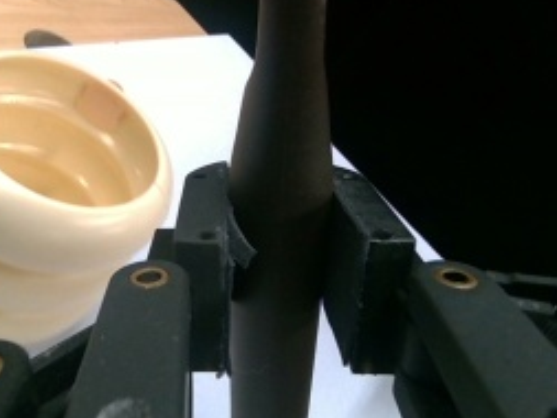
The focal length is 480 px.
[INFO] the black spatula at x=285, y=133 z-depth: 0.085 m
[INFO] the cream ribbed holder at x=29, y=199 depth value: 0.148 m
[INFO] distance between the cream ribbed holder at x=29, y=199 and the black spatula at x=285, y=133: 0.104 m
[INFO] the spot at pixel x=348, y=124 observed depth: 1.256 m
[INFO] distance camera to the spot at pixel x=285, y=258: 0.093 m
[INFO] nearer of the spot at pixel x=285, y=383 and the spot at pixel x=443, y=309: The spot at pixel x=443, y=309
